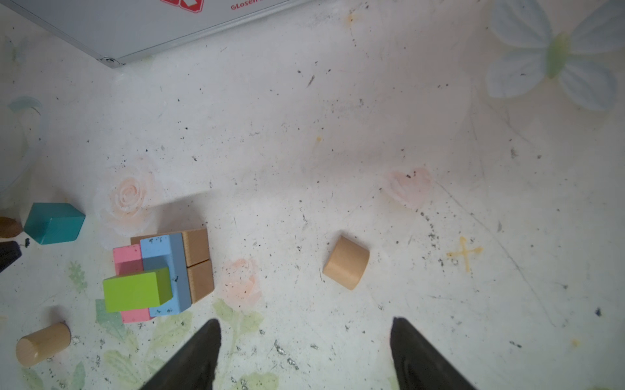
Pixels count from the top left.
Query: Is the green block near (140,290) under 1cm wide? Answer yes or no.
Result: no
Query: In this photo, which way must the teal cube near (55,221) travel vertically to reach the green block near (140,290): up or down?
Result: down
